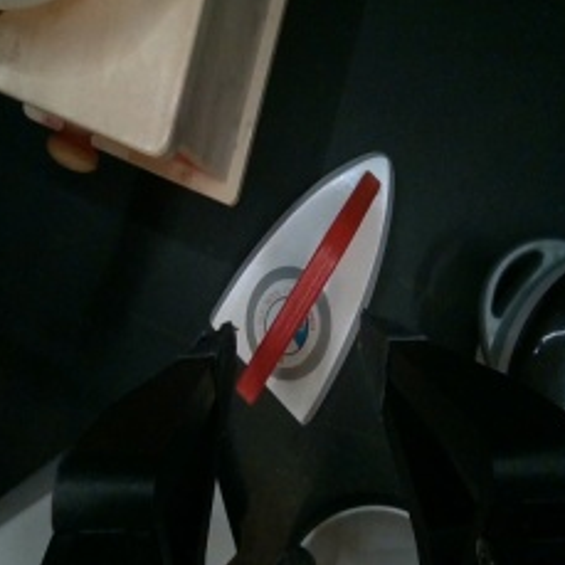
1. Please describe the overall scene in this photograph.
A white, pointed object resembling an iron, with a red bar across it, lies on a dark surface between the black jaws of a gripper. A light wooden object is at the upper left, and a dark container with a grey looped handle is partly visible at the right. Parts of other pale objects appear along the bottom edge.
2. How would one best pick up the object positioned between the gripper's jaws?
Grasp it by the red bar.
3. From this vantage point, how far off is the surface at (x=467, y=267)? (Unit: centimeters)
22.6cm.
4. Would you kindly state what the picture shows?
The picture shows a gripper's view of a white, iron-shaped object with a red bar, set on a dark surface among several partly visible items.
5. Tell me the distance from the camera to the iron @ (x=304, y=292). (Unit: centimeters)
17.0cm.
6. Estimate depth: the surface at (x=526, y=270). (Unit: centimeters)
18.4cm.
